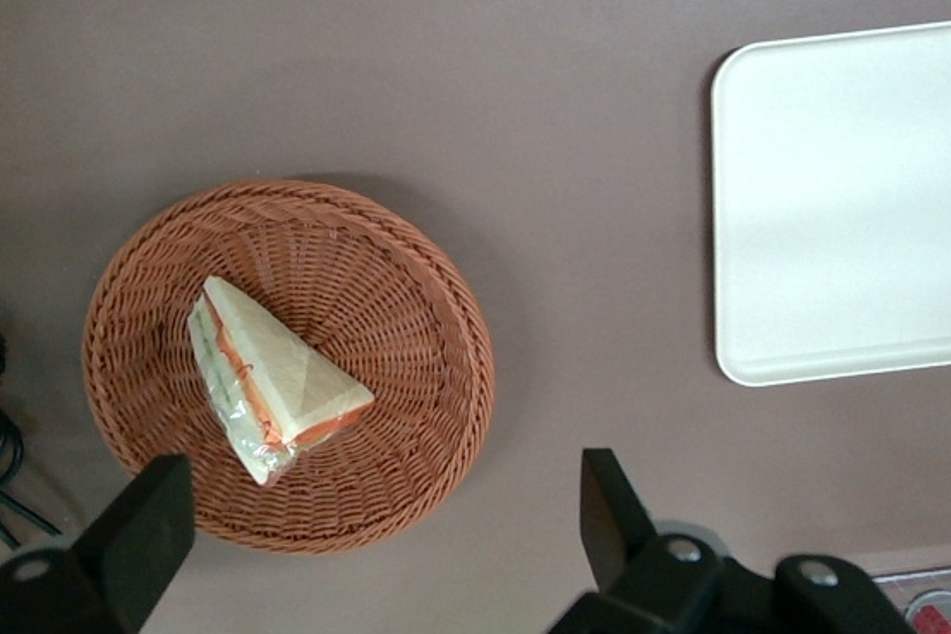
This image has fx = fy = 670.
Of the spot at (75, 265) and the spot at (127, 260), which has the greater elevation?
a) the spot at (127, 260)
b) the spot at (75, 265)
a)

